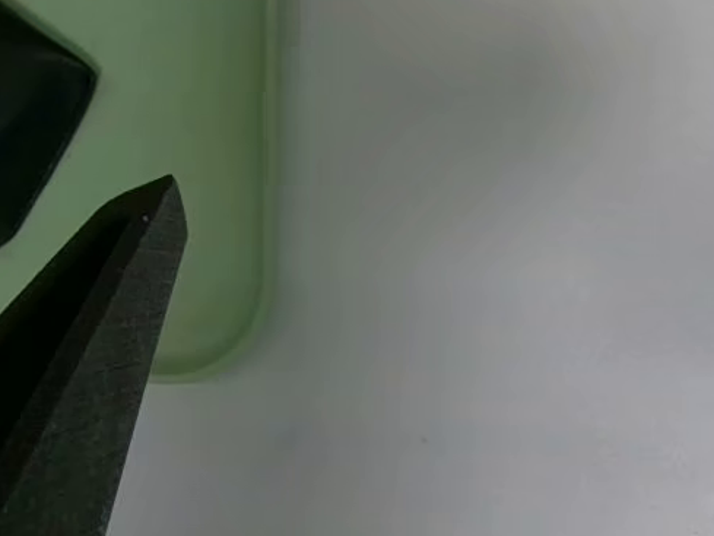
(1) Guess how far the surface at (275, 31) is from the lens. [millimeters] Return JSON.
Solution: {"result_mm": 309}
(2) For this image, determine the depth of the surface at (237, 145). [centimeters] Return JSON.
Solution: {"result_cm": 31.5}
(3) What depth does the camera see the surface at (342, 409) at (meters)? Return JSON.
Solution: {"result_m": 0.313}
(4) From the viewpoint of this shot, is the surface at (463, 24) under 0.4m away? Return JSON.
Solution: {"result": true}
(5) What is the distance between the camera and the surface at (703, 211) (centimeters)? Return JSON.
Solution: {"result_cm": 28.4}
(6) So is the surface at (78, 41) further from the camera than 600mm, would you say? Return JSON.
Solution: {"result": false}
